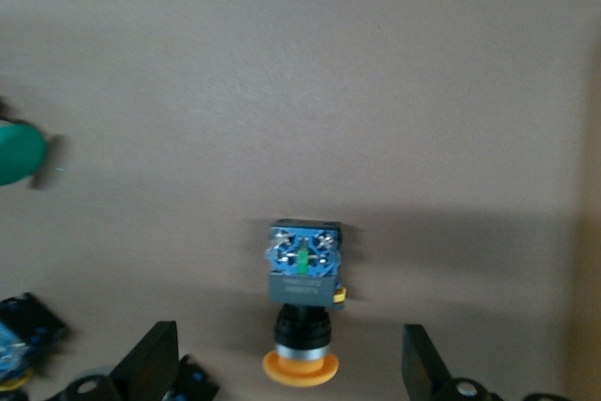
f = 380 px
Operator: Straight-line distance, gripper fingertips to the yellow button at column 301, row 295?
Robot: 2.4 cm
